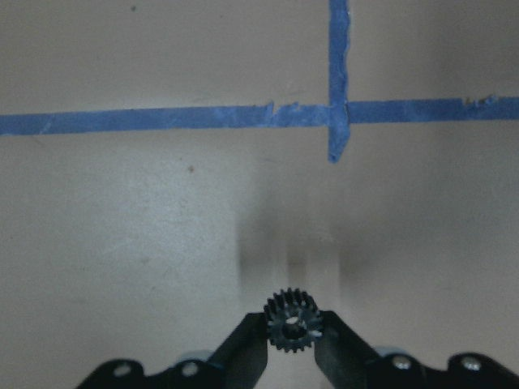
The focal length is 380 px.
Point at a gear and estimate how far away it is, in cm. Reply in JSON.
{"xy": [293, 315], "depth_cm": 13.9}
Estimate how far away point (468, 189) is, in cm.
17.4
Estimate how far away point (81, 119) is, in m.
0.181
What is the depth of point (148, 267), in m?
0.189
